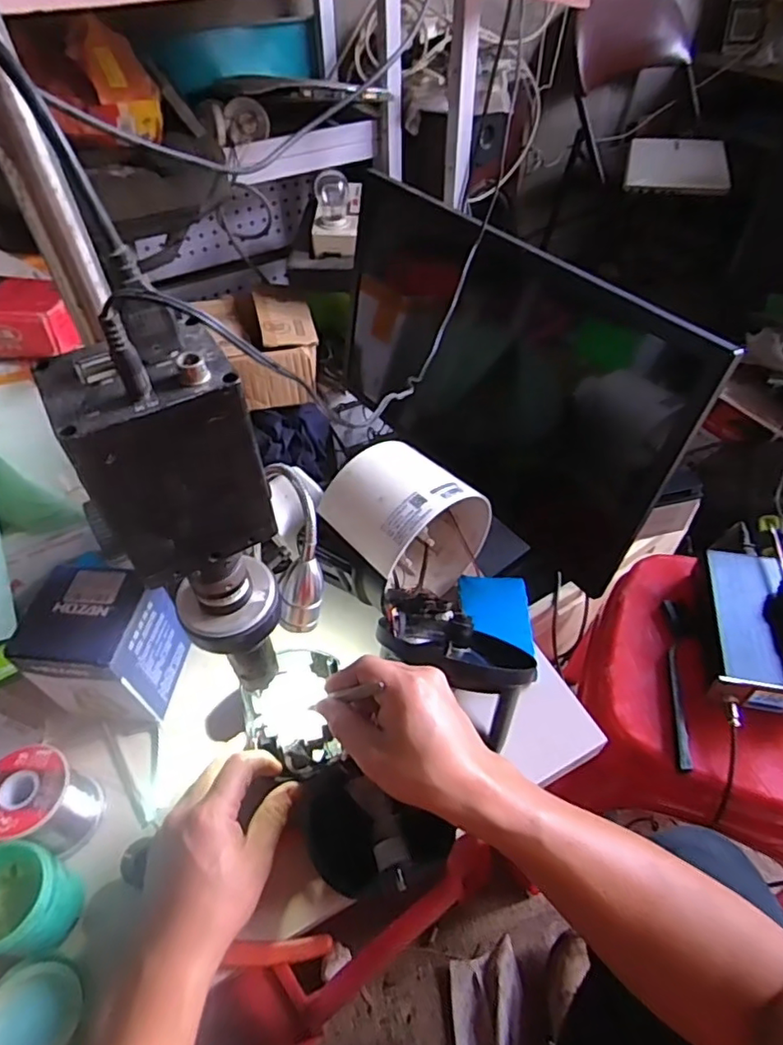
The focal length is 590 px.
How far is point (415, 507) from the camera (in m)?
0.52
